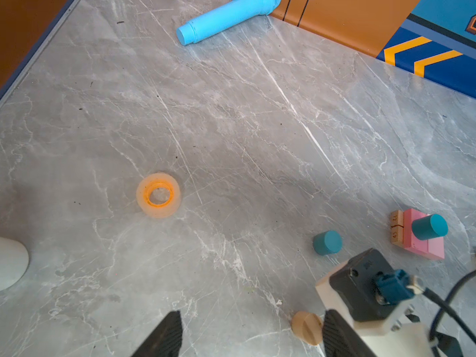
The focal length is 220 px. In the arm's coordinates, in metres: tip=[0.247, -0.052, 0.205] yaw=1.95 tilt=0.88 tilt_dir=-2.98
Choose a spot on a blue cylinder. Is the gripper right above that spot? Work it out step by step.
Blue cylinder: pixel (429, 226)
Going straight down, the gripper lands at: (211, 304)
Gap right in the picture ≈ 0.290 m
Gap up in the picture ≈ 0.088 m
Picture right, in the arm's axes = (cos(yaw), sin(yaw)) = (cos(1.95), sin(1.95)) = (-0.370, 0.929)
Picture up, in the arm's axes = (-sin(yaw), cos(yaw)) = (-0.929, -0.370)
Move = gap right × picture right + gap up × picture up = 0.290 × (-0.370, 0.929) + 0.088 × (-0.929, -0.370) = (-0.189, 0.237) m
Goal = tip + move = (0.247, -0.052) + (-0.189, 0.237) = (0.058, 0.185) m
Distance to move = √((-0.189)² + 0.237²) = 0.303 m
Lined up (within 0.02 m)? 0.303 ≥ 0.02, so no
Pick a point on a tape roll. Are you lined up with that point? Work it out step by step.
Tape roll: pixel (158, 180)
Going straight down, the gripper lands at: (211, 304)
Gap right in the picture ≈ -0.076 m
Gap up in the picture ≈ 0.137 m
Picture right, in the arm's axes = (cos(yaw), sin(yaw)) = (cos(1.95), sin(1.95)) = (-0.370, 0.929)
Picture up, in the arm's axes = (-sin(yaw), cos(yaw)) = (-0.929, -0.370)
Move = gap right × picture right + gap up × picture up = -0.076 × (-0.370, 0.929) + 0.137 × (-0.929, -0.370) = (-0.099, -0.121) m
Goal = tip + move = (0.247, -0.052) + (-0.099, -0.121) = (0.148, -0.173) m
Distance to move = √((-0.099)² + (-0.121)²) = 0.156 m
Lined up (within 0.02 m)? 0.156 ≥ 0.02, so no
